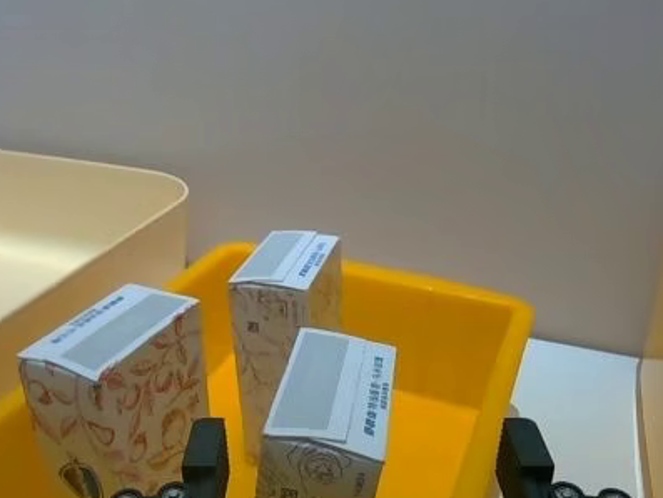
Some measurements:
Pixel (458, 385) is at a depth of 35.3 centimetres.
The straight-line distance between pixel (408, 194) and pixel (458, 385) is 13.9 centimetres.
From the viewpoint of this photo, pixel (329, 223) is 46.3 centimetres away.
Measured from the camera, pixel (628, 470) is 32.7 centimetres away.
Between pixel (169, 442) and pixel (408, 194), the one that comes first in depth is pixel (169, 442).
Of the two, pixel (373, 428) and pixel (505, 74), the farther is pixel (505, 74).
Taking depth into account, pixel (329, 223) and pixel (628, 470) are 24.3 centimetres apart.
